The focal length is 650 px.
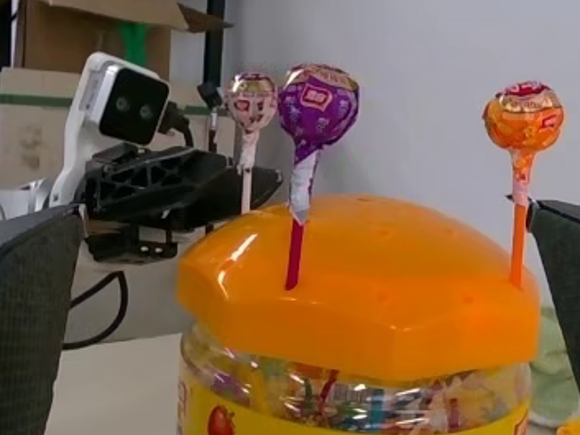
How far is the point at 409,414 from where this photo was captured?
217 mm

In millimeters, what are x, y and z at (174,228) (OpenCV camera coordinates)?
(-58, 6, 331)

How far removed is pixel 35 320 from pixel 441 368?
15.9 cm

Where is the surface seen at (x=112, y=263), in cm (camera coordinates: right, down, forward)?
(-9.4, 2.4, 34.6)

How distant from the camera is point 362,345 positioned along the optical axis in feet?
0.70

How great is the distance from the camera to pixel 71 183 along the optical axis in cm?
33.7

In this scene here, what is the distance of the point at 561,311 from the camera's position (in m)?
0.10

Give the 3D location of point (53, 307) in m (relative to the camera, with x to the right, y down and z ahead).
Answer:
(-0.033, 0.013, 0.091)

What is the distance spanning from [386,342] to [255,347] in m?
0.04

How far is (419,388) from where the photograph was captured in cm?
21.8

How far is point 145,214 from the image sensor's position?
12.52 inches

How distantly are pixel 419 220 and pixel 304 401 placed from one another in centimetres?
8.6

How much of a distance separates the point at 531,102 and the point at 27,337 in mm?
194

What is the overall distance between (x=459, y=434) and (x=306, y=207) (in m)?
0.09

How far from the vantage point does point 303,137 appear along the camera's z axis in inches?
8.15

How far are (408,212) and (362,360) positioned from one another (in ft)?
0.26

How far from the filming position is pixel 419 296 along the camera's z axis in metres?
0.22

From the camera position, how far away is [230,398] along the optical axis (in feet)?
0.76
